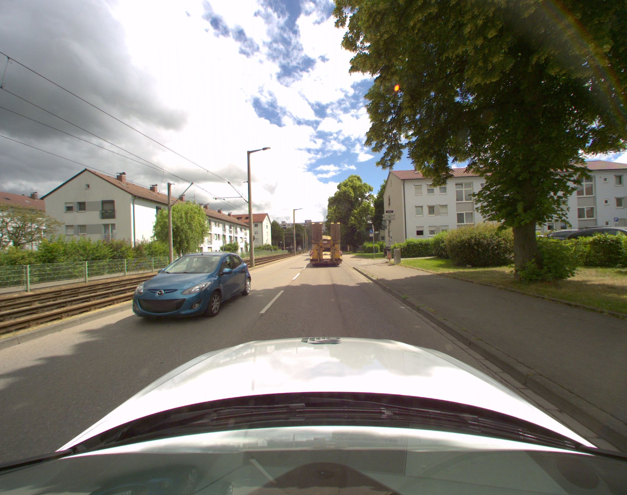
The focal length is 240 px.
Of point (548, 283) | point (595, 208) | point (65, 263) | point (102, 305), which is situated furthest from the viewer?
point (595, 208)

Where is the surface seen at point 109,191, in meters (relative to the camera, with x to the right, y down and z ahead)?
(-24.52, -6.64, 29.33)

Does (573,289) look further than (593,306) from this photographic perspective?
Yes

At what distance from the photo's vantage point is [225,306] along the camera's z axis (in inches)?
241

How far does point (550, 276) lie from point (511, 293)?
1.35 meters

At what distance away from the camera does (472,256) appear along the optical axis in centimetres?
1189

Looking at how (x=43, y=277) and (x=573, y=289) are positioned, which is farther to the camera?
(x=43, y=277)

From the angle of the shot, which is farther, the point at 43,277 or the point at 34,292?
the point at 43,277

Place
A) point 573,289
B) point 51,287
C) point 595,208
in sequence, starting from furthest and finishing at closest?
point 595,208 → point 51,287 → point 573,289

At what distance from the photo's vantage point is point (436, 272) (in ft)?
35.2

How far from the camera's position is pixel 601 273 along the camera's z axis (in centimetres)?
790

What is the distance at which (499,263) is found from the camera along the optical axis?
1156 cm

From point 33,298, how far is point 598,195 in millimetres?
49300

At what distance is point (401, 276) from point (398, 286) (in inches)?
115

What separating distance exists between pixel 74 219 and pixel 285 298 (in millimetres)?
36347

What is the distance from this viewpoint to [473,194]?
786 centimetres

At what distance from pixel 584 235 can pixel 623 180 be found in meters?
32.1

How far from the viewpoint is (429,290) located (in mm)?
7308

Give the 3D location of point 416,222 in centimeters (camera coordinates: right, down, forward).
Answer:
(1278, -300, 2926)

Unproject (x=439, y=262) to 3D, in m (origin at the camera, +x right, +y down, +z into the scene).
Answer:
(8.04, 0.95, 15.02)

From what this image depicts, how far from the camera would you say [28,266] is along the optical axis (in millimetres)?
12472

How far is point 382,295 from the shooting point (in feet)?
23.8

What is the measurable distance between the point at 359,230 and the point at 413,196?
21946mm
